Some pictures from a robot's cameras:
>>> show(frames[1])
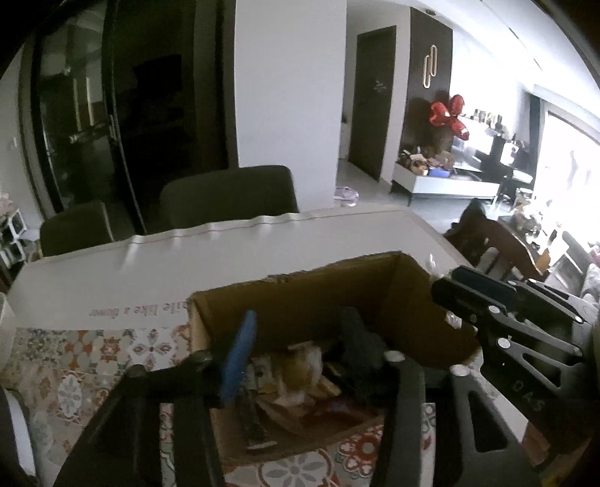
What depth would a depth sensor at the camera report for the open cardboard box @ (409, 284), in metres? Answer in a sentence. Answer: Its depth is about 0.242 metres.
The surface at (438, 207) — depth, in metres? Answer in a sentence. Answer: The depth is 2.239 metres.
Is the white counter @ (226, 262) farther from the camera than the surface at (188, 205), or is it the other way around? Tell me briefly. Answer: Looks like the surface at (188, 205).
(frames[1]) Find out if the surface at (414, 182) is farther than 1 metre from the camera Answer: Yes
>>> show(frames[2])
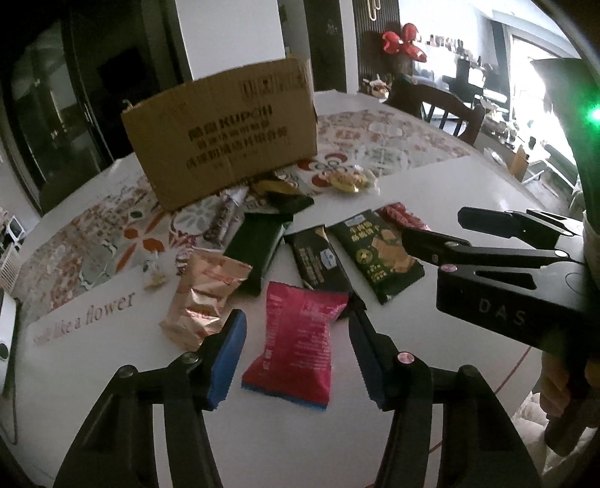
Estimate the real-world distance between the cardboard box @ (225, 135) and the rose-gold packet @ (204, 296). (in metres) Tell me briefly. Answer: Roughly 0.190 metres in a straight line.
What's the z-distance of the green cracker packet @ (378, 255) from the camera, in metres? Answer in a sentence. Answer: It's 0.181 metres away.
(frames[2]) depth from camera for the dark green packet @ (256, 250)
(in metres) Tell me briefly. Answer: 0.199 metres from the camera.
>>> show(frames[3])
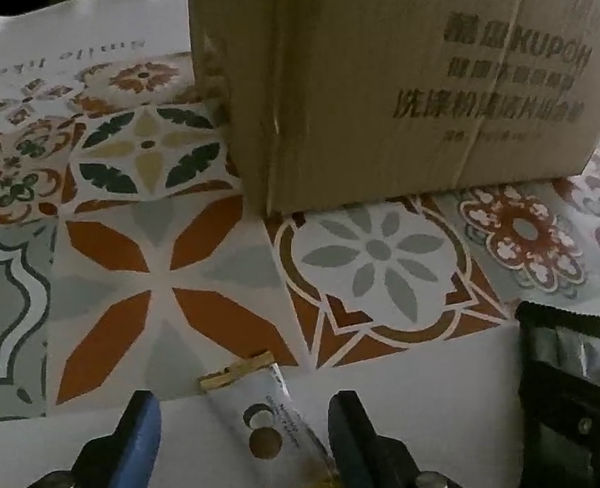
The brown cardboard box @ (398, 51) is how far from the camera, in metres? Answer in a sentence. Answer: I'd say 0.142 metres.
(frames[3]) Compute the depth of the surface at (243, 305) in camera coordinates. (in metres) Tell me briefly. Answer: About 0.156 metres from the camera.
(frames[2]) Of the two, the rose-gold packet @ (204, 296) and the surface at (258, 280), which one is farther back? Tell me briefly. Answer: Looks like the surface at (258, 280).
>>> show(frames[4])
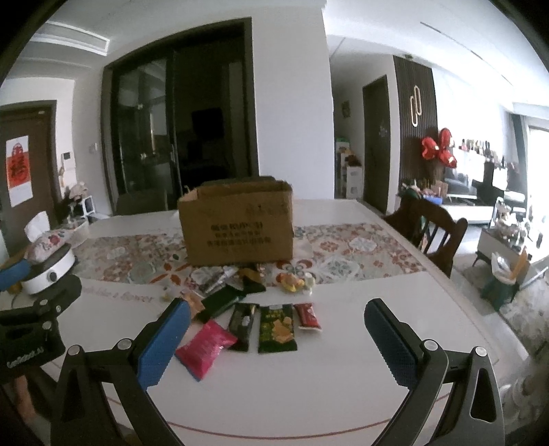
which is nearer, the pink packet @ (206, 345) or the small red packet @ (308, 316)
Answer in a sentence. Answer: It's the pink packet.
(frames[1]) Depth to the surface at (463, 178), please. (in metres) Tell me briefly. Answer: Around 2.172 metres.
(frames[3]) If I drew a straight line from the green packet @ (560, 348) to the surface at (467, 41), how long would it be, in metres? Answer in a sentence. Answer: They're about 0.122 metres apart.
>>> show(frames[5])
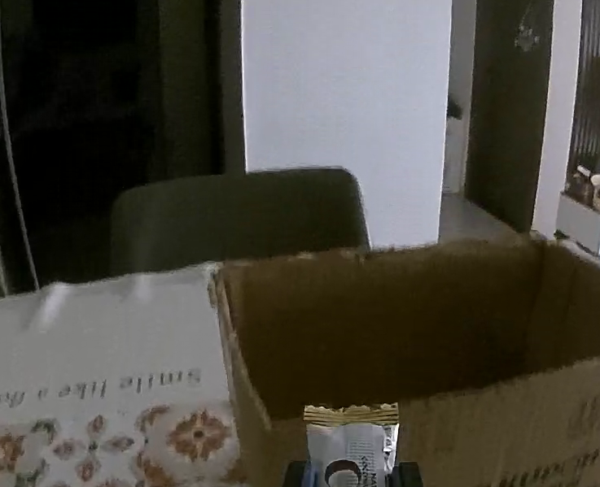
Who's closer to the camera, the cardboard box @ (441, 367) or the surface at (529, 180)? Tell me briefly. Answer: The cardboard box @ (441, 367), by the look of it.
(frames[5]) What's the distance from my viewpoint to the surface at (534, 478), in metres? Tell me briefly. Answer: Depth: 0.195 metres.
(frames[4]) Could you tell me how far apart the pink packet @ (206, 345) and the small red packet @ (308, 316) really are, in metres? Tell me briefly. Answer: Around 0.143 metres, point to point.
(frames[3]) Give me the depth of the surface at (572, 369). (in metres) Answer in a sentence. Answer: It's roughly 0.138 metres from the lens.
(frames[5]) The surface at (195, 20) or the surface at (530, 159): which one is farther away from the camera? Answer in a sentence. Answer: That's the surface at (530, 159).
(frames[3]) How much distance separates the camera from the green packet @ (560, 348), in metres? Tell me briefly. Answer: Somewhere near 0.145 metres.
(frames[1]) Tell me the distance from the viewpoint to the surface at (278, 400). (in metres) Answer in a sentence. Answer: That's 0.215 metres.
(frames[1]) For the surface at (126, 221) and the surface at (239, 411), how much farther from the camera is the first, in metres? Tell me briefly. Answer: Roughly 1.047 metres farther from the camera.
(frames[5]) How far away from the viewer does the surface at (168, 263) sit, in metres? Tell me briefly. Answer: 0.676 metres from the camera.
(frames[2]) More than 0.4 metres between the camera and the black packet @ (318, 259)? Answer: No
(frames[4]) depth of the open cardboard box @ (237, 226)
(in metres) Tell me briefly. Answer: Maybe 0.408 metres.
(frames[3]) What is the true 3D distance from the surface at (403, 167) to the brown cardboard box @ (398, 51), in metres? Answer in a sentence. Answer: I'd say 0.058 metres.
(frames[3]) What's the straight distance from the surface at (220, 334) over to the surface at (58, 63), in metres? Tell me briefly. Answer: Just about 0.305 metres.
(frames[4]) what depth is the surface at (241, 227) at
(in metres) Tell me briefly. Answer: Approximately 0.409 metres.
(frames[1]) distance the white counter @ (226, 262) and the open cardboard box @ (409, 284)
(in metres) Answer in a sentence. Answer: It's about 0.339 metres.
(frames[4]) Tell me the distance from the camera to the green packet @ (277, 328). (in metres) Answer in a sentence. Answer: That's 0.268 metres.
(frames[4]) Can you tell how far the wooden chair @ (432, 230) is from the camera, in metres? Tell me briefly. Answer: 0.610 metres.
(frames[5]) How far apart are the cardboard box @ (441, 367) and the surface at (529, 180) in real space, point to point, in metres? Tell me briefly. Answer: Close to 2.821 metres.
